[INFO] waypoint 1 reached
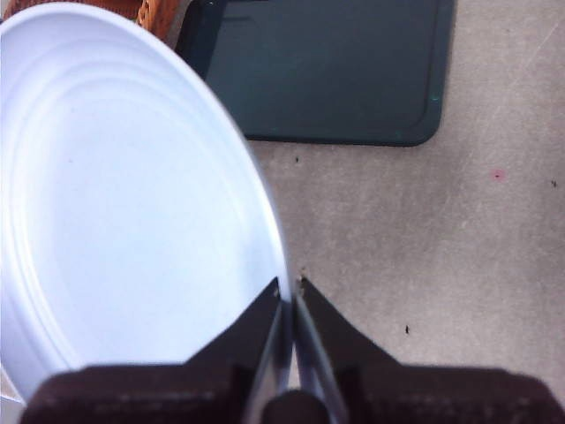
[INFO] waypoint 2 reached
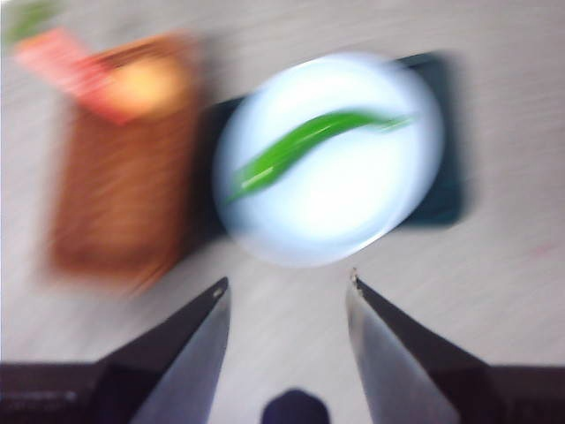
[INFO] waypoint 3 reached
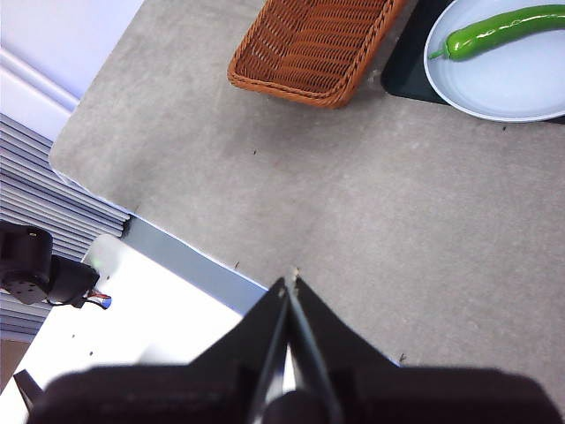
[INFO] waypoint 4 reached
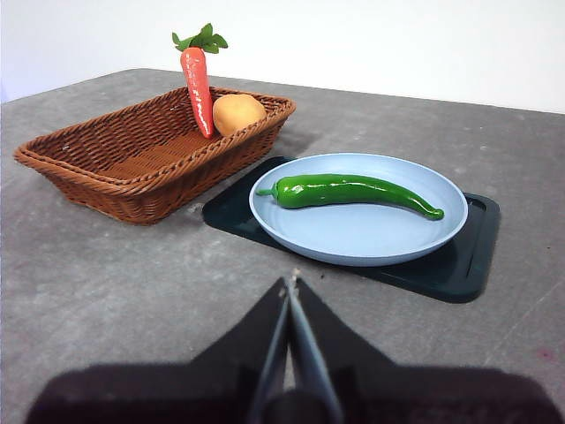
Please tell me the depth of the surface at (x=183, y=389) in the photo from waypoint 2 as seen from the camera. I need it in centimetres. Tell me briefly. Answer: 8.6 centimetres from the camera.
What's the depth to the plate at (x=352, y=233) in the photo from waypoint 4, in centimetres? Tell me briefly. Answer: That's 36.2 centimetres.
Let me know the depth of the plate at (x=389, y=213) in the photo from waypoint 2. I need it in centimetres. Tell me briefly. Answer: I'd estimate 34.1 centimetres.
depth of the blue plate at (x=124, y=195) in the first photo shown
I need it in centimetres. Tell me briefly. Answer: Looks like 17.4 centimetres.
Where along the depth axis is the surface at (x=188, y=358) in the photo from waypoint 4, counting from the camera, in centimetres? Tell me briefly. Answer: Estimated at 26.0 centimetres.
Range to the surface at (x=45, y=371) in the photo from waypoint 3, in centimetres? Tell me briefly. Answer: About 58.7 centimetres from the camera.
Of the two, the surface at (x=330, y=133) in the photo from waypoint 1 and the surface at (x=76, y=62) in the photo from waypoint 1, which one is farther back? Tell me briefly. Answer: Farther: the surface at (x=330, y=133) in the photo from waypoint 1
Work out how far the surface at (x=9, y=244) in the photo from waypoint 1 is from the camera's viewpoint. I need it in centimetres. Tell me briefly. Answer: The surface at (x=9, y=244) in the photo from waypoint 1 sits about 19.8 centimetres away.
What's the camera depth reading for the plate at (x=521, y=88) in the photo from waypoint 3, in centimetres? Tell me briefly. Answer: The plate at (x=521, y=88) in the photo from waypoint 3 sits about 39.9 centimetres away.
